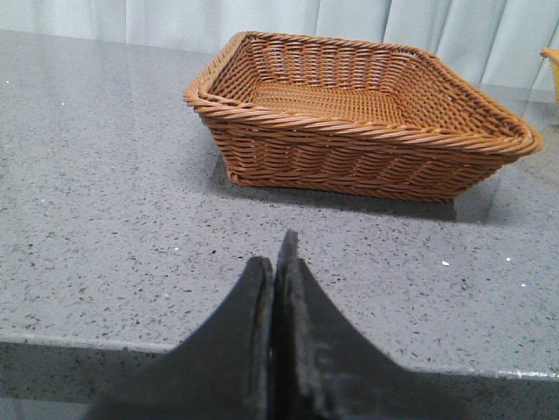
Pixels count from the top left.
Relative to the camera, pixel (79, 343) sits at a depth of 18 cm.
Between pixel (190, 35) and pixel (34, 242), the greater distance from the camera belongs to pixel (190, 35).
When pixel (72, 177) and pixel (383, 25) are compared by camera distance, the farther is pixel (383, 25).
From where the picture was taken, pixel (266, 99) is about 49 cm away.
Pixel (111, 318) is at a depth of 19 cm.
